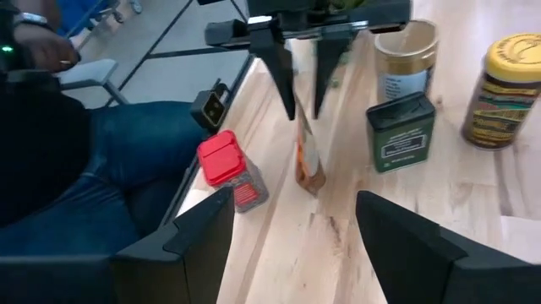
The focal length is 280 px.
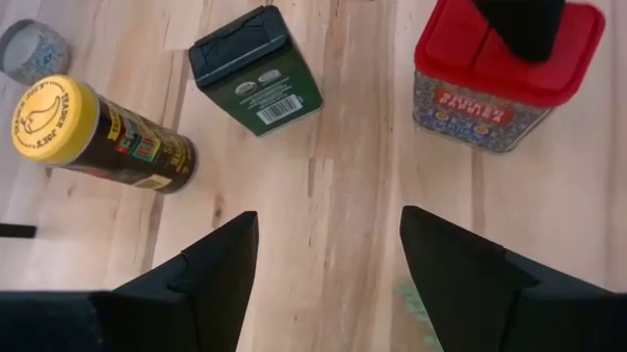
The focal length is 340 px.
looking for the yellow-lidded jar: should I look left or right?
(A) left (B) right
A
